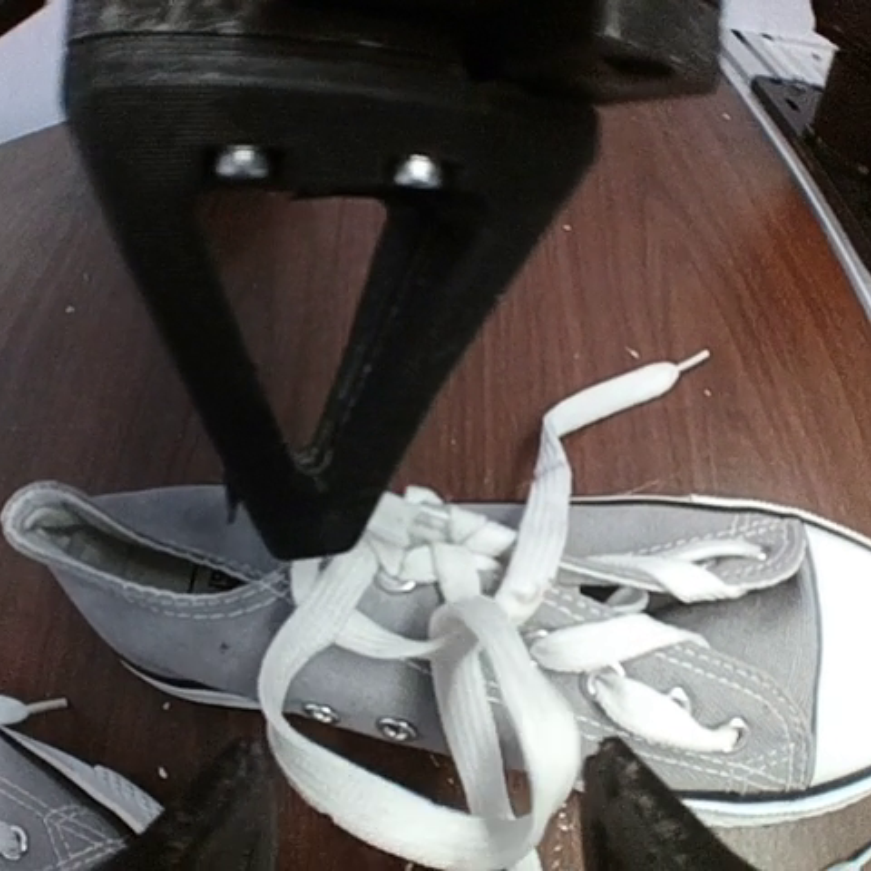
Prompt: Suppose you trimmed away the left half of the picture. Would most of the grey shoe @ <795, 670> remain?
a. no
b. yes
Response: b

Prompt: Suppose the picture is shown in a mirror. Does the grey shoe @ <795, 670> then appear on the right?
a. yes
b. no
Response: b

